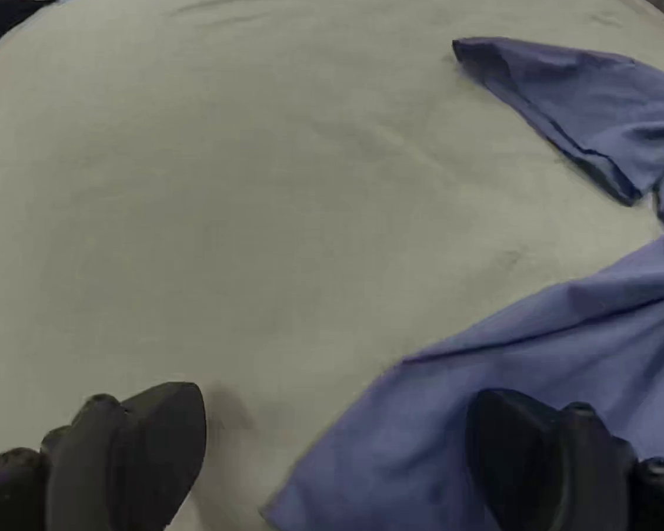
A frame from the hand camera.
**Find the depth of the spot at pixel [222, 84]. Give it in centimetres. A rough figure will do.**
18 cm

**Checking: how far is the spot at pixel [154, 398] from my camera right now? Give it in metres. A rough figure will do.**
0.08 m

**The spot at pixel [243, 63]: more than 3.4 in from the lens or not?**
Yes

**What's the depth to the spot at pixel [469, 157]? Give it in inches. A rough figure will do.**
6 in

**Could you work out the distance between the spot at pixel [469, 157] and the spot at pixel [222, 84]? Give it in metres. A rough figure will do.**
0.15 m

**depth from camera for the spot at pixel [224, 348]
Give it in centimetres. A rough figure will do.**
11 cm

